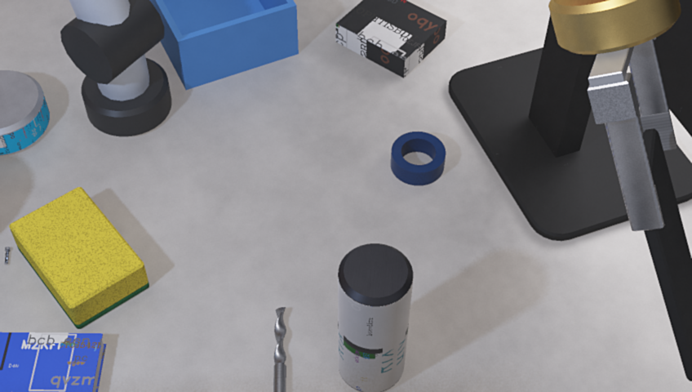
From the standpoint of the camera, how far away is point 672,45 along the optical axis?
2.517ft

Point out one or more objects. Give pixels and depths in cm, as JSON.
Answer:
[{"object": "box", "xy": [391, 33], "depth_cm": 102.8}, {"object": "phone", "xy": [671, 252], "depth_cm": 62.8}]

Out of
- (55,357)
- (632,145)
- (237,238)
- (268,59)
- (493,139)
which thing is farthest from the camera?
(268,59)

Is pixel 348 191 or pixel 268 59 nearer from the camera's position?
pixel 348 191

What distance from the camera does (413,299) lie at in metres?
0.863

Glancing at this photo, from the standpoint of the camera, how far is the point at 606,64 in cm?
55.4

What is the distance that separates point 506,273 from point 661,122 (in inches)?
9.98

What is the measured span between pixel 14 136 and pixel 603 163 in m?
0.540

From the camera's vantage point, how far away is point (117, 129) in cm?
96.1

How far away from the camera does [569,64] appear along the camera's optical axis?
87.3 cm

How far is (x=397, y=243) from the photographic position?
2.948 feet

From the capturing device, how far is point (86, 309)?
2.721 feet

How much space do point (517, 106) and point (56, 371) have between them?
0.487 metres

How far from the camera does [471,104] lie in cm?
99.0

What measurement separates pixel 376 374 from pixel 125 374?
0.662ft

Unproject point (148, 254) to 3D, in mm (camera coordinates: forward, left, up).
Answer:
(890, 170, -50)

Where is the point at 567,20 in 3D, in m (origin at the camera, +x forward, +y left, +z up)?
(0.571, -0.123, 0.097)

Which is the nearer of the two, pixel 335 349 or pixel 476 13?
pixel 335 349
